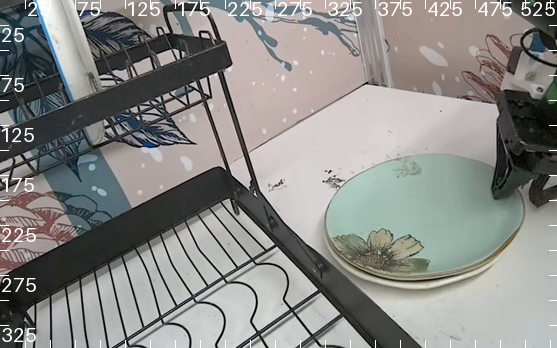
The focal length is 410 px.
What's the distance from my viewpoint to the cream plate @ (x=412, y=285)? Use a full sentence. The cream plate @ (x=412, y=285) sits 371 mm from the camera.
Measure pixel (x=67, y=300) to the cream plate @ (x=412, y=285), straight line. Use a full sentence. The Euclidean distance from pixel (x=67, y=300) to the cream plate @ (x=412, y=285) measures 392 mm.
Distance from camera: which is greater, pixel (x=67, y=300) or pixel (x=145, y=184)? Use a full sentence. Comparing pixel (x=145, y=184) and pixel (x=67, y=300), the more distant object is pixel (x=145, y=184).
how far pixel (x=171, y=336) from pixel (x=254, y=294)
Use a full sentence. The straight-line distance between pixel (x=171, y=336) and pixel (x=254, y=294) is 87 mm.
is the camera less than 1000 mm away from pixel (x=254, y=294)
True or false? true
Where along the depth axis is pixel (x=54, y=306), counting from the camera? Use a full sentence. Pixel (x=54, y=306) is at a depth of 497 mm.
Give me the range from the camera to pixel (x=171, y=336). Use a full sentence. In this image, the depth of pixel (x=171, y=336) is roughly 408 mm.
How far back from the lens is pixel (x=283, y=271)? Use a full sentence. Looking through the camera, pixel (x=283, y=271) is about 429 mm away.
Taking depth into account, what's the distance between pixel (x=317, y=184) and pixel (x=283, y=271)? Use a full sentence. A string stretched from pixel (x=317, y=184) to pixel (x=283, y=271) would measure 189 mm.
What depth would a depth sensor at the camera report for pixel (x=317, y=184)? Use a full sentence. By my estimate, pixel (x=317, y=184) is 592 mm from the camera.
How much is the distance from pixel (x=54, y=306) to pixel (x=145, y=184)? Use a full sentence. The vector from pixel (x=54, y=306) to pixel (x=145, y=184) has a length of 247 mm.
